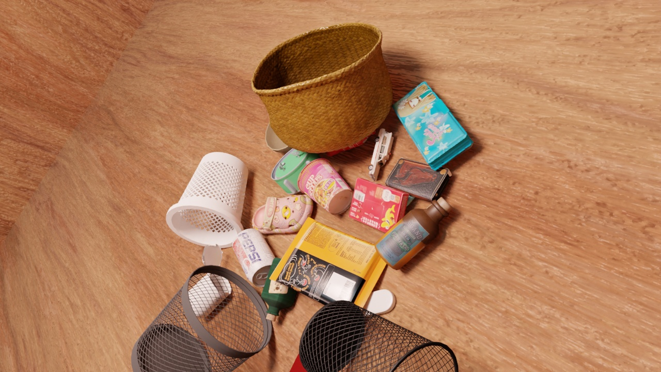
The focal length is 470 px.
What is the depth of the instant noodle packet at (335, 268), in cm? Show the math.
Opposite edges: (287, 248), (374, 287)
Actual size ≈ 19.4 cm
Size in pixels = √((374 - 287)² + (287 - 248)²) = 95 px
Distance from the camera = focal length · actual size / size in pixels = 470 · 19.4 / 95 = 96.0 cm
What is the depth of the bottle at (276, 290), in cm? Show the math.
Opposite edges: (277, 257), (272, 321)
Actual size ≈ 13.9 cm
Size in pixels = √((277 - 272)² + (321 - 257)²) = 64 px
Distance from the camera = focal length · actual size / size in pixels = 470 · 13.9 / 64 = 102.1 cm
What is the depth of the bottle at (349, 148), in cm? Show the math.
Opposite edges: (324, 154), (368, 137)
Actual size ≈ 11.2 cm
Size in pixels = √((368 - 324)² + (154 - 137)²) = 47 px
Distance from the camera = focal length · actual size / size in pixels = 470 · 11.2 / 47 = 112.0 cm
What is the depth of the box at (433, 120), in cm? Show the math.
Opposite edges: (407, 93), (453, 158)
Actual size ≈ 16.4 cm
Size in pixels = √((453 - 407)² + (158 - 93)²) = 80 px
Distance from the camera = focal length · actual size / size in pixels = 470 · 16.4 / 80 = 96.3 cm
